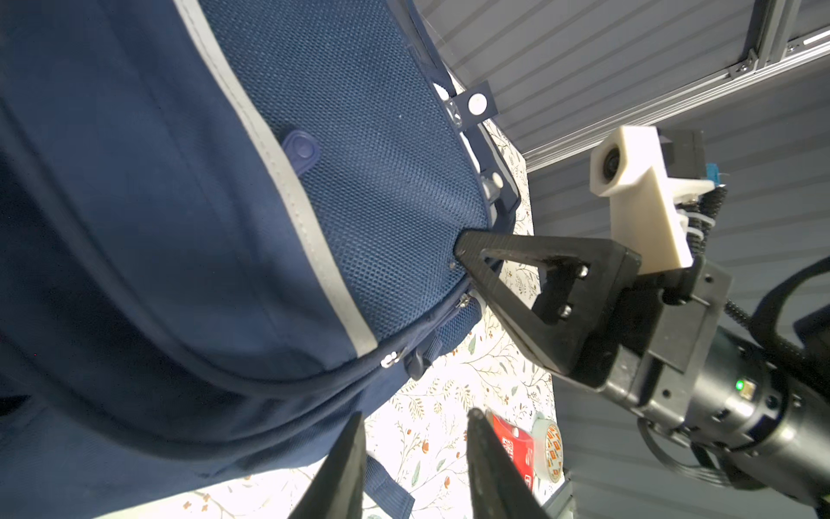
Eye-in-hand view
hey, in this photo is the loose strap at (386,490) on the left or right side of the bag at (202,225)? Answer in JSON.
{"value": "right"}
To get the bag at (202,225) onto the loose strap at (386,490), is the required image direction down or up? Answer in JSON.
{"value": "down"}
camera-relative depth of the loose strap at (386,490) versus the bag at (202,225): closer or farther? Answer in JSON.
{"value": "farther"}
